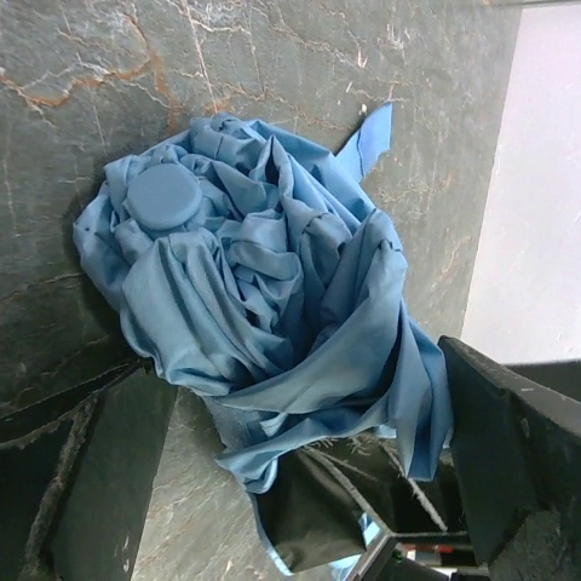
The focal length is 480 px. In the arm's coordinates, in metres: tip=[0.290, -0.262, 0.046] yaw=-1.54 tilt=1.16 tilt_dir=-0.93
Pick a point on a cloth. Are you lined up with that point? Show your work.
Cloth: pixel (262, 303)
Going straight down, the gripper lands at: (204, 331)
Gap right in the image: about -0.035 m (measured parallel to the ground, though from here the point appears right of the landing spot)
Gap up in the image: about 0.029 m
Image right, in the arm's axes = (cos(yaw), sin(yaw)) = (cos(-1.54), sin(-1.54)) = (0.031, -1.000)
Image up, in the arm's axes = (-sin(yaw), cos(yaw)) = (1.000, 0.031)
Move = gap right * image right + gap up * image up = -0.035 * (0.031, -1.000) + 0.029 * (1.000, 0.031) = (0.028, 0.036) m
Goal = tip + move = (0.290, -0.262) + (0.028, 0.036) = (0.318, -0.226) m
Length of the move = sqrt(0.028^2 + 0.036^2) = 0.046 m
Lined up (within 0.02 m)? 0.046 >= 0.02, so no
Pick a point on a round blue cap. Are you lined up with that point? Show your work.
Round blue cap: pixel (165, 194)
Going straight down, the gripper lands at: (204, 331)
Gap right in the image: about -0.039 m
Gap up in the image: about 0.053 m
Image right, in the arm's axes = (cos(yaw), sin(yaw)) = (cos(-1.54), sin(-1.54)) = (0.031, -1.000)
Image up, in the arm's axes = (-sin(yaw), cos(yaw)) = (1.000, 0.031)
Move = gap right * image right + gap up * image up = -0.039 * (0.031, -1.000) + 0.053 * (1.000, 0.031) = (0.052, 0.041) m
Goal = tip + move = (0.290, -0.262) + (0.052, 0.041) = (0.342, -0.221) m
Length of the move = sqrt(0.052^2 + 0.041^2) = 0.066 m
Lined up (within 0.02 m)? 0.066 >= 0.02, so no
